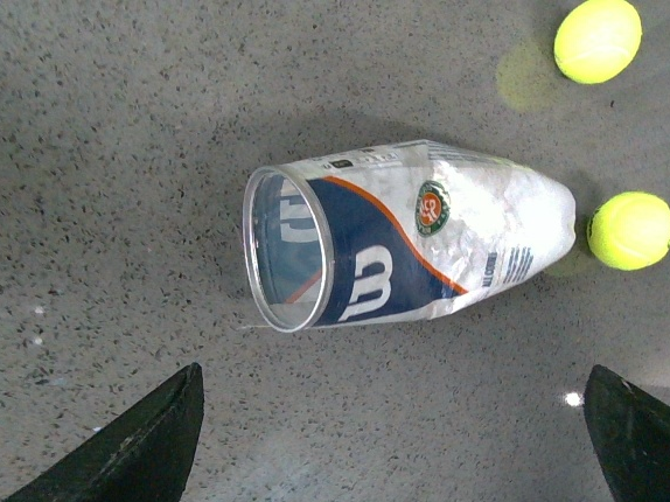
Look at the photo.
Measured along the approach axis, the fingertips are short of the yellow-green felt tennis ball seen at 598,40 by 339 millimetres.
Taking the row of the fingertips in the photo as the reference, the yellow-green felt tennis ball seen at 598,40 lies above it.
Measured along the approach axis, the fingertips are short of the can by 113 millimetres.
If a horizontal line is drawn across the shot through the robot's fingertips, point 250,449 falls below it.
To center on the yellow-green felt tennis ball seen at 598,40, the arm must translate right.
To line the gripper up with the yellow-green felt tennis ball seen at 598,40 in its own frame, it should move 192 millimetres right and 56 millimetres up.
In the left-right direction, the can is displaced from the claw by 18 millimetres right.
